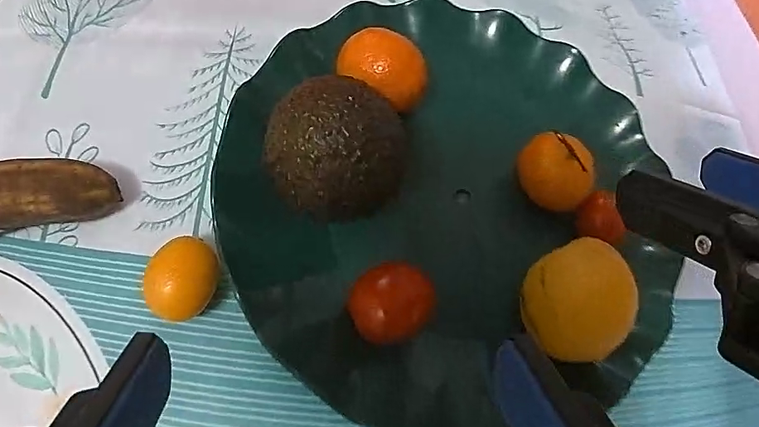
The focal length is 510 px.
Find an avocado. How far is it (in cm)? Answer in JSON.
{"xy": [334, 148], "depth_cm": 19.3}
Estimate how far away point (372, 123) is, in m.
0.199
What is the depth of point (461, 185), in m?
0.246
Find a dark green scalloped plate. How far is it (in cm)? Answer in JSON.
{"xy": [505, 94], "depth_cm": 27.2}
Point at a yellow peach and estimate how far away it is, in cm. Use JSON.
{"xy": [578, 298], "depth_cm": 18.3}
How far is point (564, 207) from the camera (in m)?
0.228
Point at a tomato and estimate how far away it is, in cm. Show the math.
Position in the image: (390, 301)
Edges: (352, 321), (432, 284)
Apparent size = sqrt((432 - 352)^2 + (321 - 284)^2) = 88 px
Real size: about 3.5 cm
Distance = focal length * real size / apparent size = 510 * 3.5 / 88 = 20.3 cm
